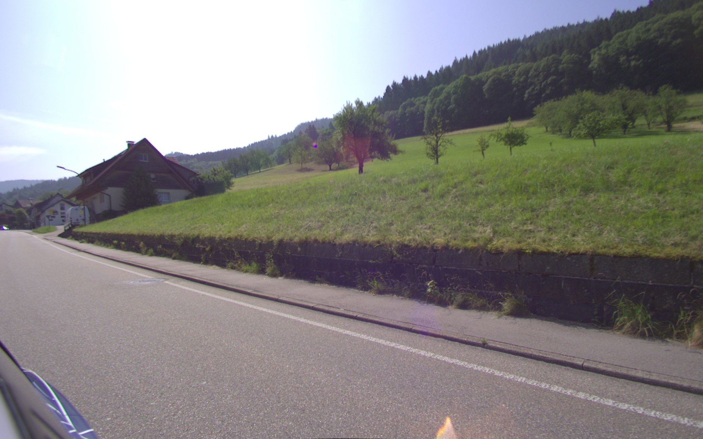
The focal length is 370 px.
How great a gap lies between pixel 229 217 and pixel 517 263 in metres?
10.1

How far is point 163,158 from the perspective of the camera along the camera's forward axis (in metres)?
52.5

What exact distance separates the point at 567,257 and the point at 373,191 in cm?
566

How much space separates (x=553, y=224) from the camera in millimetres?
5710

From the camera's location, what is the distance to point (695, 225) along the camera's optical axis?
4695 mm

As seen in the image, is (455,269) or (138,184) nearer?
(455,269)

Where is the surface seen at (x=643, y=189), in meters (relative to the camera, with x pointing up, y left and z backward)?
(0.46, -4.83, -5.93)

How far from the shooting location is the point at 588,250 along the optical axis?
16.4ft

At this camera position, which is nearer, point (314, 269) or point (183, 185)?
point (314, 269)

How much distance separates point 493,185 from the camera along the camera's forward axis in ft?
25.9

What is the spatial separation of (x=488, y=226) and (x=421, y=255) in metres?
1.24

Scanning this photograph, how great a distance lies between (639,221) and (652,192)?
0.99 meters

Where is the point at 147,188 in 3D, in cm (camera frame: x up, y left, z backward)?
(381, 2651, -4878)

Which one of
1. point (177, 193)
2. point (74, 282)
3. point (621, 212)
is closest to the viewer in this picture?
point (621, 212)

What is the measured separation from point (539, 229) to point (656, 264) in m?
1.53

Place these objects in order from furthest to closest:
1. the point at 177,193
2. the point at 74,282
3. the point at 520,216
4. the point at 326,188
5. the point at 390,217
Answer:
the point at 177,193 → the point at 326,188 → the point at 74,282 → the point at 390,217 → the point at 520,216

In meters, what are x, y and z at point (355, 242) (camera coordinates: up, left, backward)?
(-0.51, -0.19, -7.73)

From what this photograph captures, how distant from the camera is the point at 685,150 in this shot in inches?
272

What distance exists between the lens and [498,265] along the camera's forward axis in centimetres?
569

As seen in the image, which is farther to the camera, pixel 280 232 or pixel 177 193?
pixel 177 193

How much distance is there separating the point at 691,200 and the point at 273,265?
809 cm

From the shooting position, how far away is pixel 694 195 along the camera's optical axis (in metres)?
5.29

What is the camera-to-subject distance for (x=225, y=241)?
1164 cm
